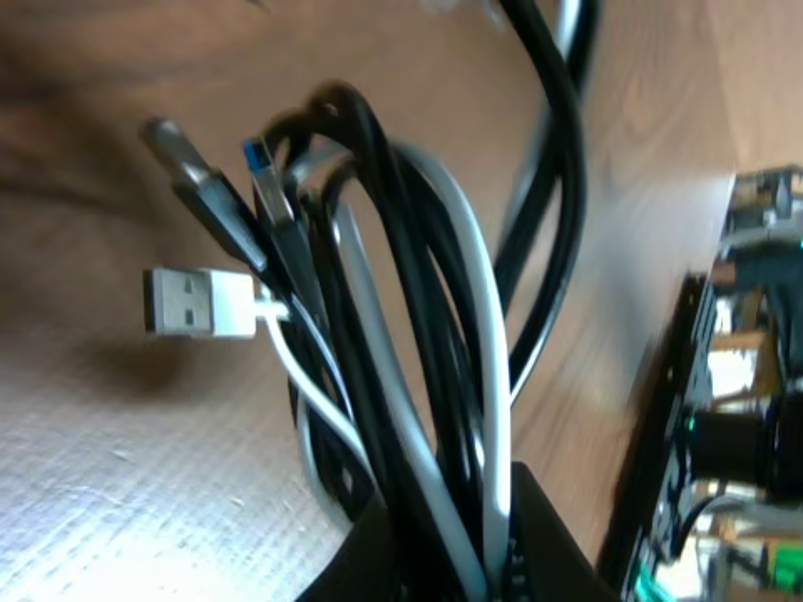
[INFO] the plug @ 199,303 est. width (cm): 1.6
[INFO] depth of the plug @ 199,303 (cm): 12.5
